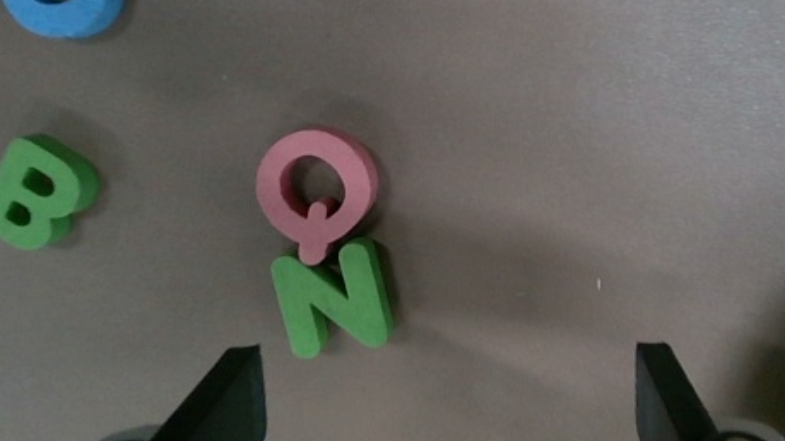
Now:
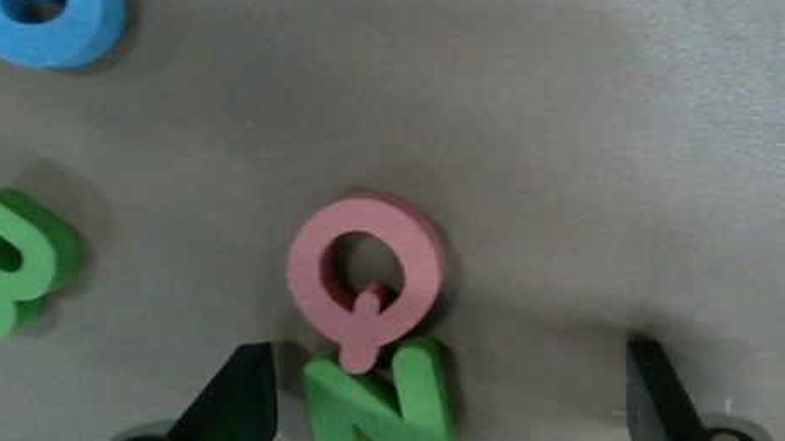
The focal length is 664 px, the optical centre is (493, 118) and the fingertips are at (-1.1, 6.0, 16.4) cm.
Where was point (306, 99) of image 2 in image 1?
[267, 57]
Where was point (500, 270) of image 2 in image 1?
[421, 186]
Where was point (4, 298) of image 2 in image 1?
[41, 216]
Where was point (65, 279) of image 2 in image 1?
[87, 201]
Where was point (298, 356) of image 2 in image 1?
[268, 255]
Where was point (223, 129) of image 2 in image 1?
[203, 82]
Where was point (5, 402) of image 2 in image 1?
[44, 300]
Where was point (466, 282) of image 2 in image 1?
[396, 197]
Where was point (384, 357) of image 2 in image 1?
[332, 251]
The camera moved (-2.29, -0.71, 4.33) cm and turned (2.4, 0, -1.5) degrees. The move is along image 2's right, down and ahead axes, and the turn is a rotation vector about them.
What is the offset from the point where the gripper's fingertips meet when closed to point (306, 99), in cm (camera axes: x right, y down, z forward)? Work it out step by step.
Same point in image 1: (267, 57)
Lens distortion: small
With the camera's turn undone = (267, 57) rotated by (-2.4, 0, 1.5) degrees = (269, 79)
Shift in x = 269 - 306 = -37 px
Pixels from centre = 269 - 493 = -224 px
Depth = (focal length * move right - pixels from centre * move ahead) / shift = (664 * (-2.29) - (-224) * 4.33) / (-37) = (-1520.56 - (-969.92)) / (-37) = -550.64 / (-37) = 14.9 cm
Right of the camera = (x - centre x) * depth / focal length = (306 - 493) * 14.9 / 664 = -4.2 cm
Down from the camera = (y - centre y) * depth / focal length = (99 - 118) * 14.9 / 664 = -0.4 cm
From the fingertips = (right, down, depth) - fingertips = (-4.2, -0.4, 14.9) - (-1.1, 6.0, 16.4) = (-3.1, -6.4, -1.5) cm
Would the fingertips close on that exact spot? no
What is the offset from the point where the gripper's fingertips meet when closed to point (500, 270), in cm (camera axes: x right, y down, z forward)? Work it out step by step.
Same point in image 1: (421, 186)
Lens distortion: small
With the camera's turn undone = (421, 186) rotated by (-2.4, 0, 1.5) degrees = (419, 212)
Shift in x = 419 - 500 = -81 px
Pixels from centre = 419 - 493 = -74 px
Depth = (focal length * move right - pixels from centre * move ahead) / shift = (664 * (-2.29) - (-74) * 4.33) / (-81) = (-1520.56 - (-320.42)) / (-81) = -1200.14 / (-81) = 14.8 cm
Right of the camera = (x - centre x) * depth / focal length = (500 - 493) * 14.8 / 664 = 0.2 cm
Down from the camera = (y - centre y) * depth / focal length = (270 - 118) * 14.8 / 664 = 3.4 cm
From the fingertips = (right, down, depth) - fingertips = (0.2, 3.4, 14.8) - (-1.1, 6.0, 16.4) = (1.3, -2.6, -1.6) cm
Would the fingertips close on that exact spot? no
